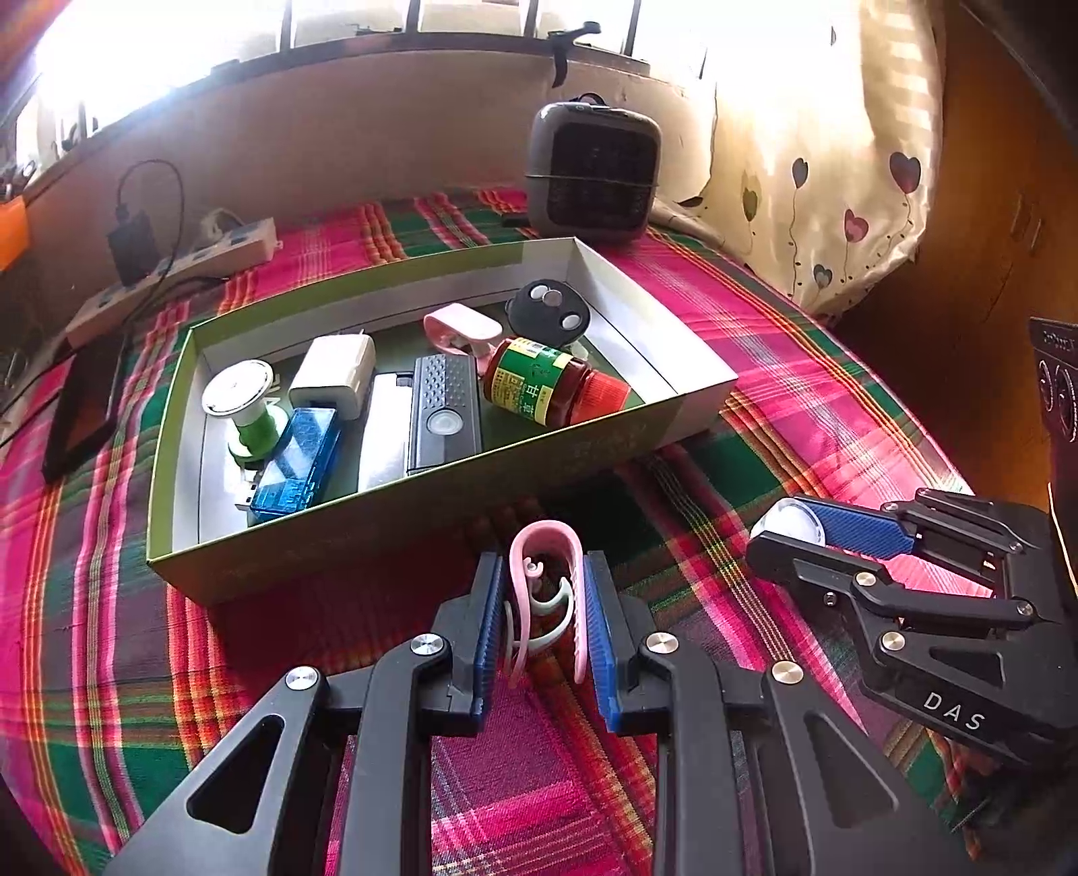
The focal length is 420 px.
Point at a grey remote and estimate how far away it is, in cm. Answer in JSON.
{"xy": [447, 433], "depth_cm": 14.3}
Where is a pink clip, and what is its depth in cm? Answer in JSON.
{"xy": [451, 327], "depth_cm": 18.5}
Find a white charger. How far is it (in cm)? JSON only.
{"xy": [335, 372], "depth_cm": 16.0}
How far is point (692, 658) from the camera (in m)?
0.072
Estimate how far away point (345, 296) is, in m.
0.199
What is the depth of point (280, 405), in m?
0.172
